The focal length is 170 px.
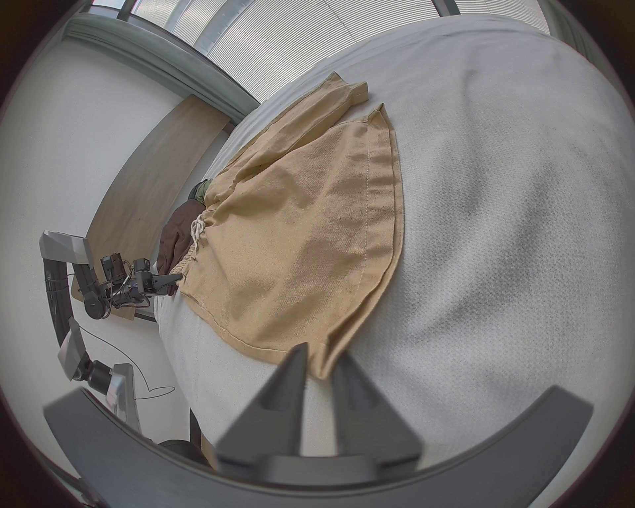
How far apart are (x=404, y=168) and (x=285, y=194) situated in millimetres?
118

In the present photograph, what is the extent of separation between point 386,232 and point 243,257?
138 millimetres

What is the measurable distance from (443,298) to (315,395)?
0.096m

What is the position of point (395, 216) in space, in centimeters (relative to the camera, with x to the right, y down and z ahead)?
(5.1, -2.4, 10.3)

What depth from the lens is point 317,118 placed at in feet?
0.627

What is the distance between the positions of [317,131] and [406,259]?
0.662 feet

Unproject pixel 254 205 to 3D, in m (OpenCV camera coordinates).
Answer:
(-0.078, -0.060, 0.202)

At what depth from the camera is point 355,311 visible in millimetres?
90

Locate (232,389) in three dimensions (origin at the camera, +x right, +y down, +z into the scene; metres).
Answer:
(-0.088, 0.140, 0.138)

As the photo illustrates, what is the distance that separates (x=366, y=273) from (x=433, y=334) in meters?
0.050

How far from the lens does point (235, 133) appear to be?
909 mm

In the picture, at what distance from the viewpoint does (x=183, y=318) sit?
0.301 meters

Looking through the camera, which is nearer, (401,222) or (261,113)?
(401,222)

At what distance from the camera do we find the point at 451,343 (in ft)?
0.200

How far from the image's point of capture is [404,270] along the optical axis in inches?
3.51

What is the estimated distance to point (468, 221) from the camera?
73 mm

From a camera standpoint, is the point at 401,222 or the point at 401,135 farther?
the point at 401,135

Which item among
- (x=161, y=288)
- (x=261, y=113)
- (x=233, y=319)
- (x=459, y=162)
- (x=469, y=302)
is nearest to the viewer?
(x=469, y=302)

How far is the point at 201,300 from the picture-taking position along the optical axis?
0.238 m

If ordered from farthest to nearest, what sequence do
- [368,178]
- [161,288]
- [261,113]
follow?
1. [261,113]
2. [161,288]
3. [368,178]

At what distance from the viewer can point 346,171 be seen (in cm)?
12.8

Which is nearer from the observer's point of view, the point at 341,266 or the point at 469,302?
the point at 469,302

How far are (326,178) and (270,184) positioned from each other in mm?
70
